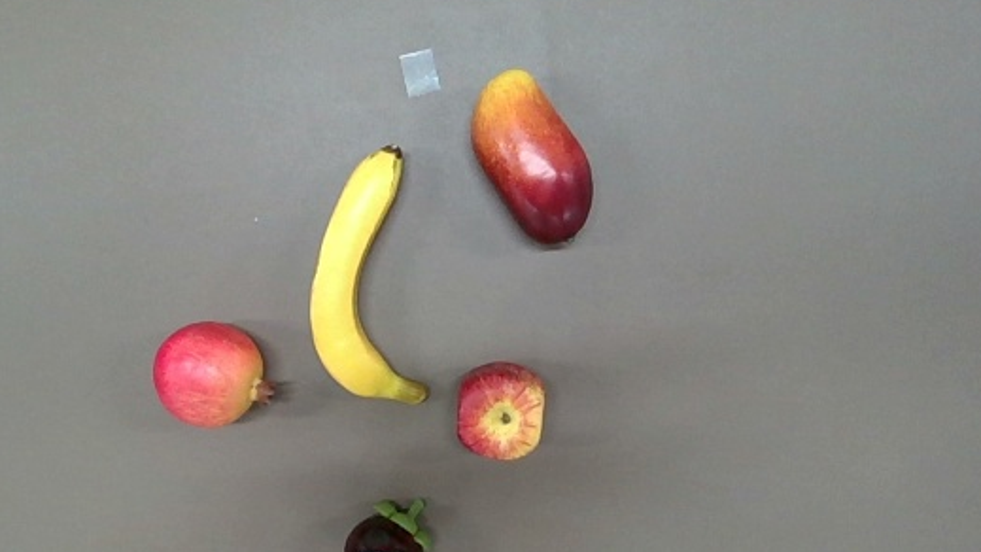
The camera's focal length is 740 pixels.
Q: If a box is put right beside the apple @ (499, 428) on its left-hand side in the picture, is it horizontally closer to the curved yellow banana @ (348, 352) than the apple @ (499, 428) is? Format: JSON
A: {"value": "yes"}
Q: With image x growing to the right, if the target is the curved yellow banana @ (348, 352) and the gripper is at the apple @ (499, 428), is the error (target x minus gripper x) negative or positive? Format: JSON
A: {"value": "negative"}
